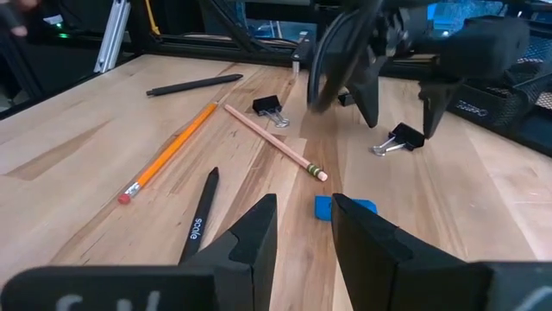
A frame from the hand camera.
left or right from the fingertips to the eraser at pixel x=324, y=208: Right
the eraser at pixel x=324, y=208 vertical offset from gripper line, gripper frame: Down: 0.059 m
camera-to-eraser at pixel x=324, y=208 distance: 0.216 m
